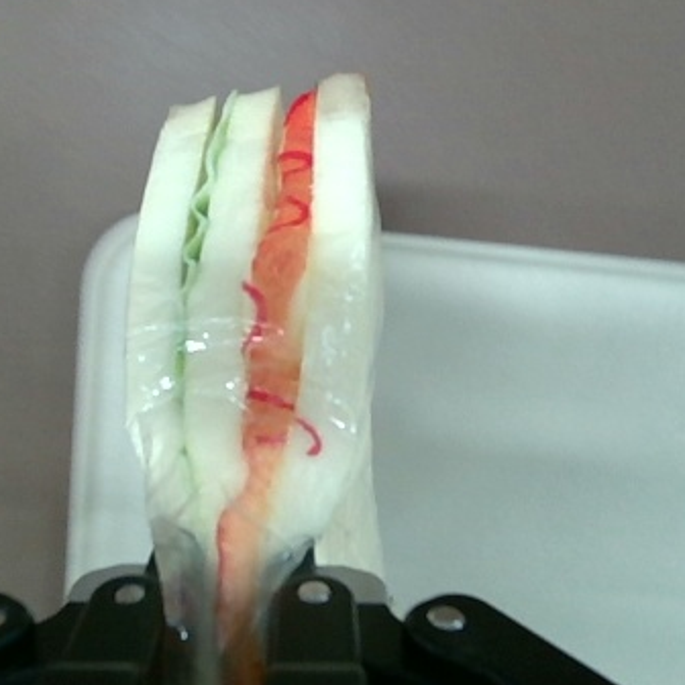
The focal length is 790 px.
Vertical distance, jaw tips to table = 159 mm
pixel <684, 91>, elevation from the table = 0 mm
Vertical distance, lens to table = 314 mm
